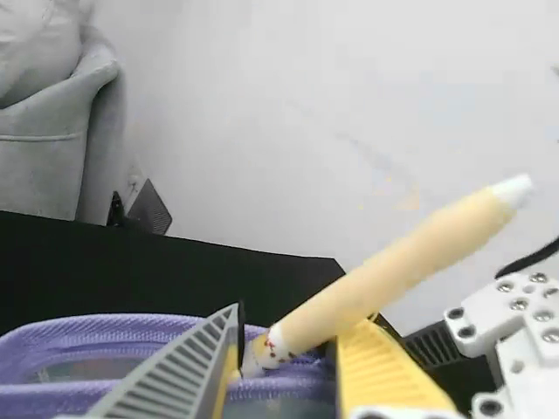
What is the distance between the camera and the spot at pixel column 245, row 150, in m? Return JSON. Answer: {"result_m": 0.937}
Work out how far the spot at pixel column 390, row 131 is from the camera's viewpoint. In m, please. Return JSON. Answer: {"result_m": 0.710}
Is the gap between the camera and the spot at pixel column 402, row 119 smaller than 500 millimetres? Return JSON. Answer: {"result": false}
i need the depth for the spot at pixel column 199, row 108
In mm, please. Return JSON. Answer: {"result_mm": 1037}
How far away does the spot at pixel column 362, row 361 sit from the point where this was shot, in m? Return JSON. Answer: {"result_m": 0.092}
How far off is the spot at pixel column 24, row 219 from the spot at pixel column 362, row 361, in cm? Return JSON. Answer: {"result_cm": 44.7}
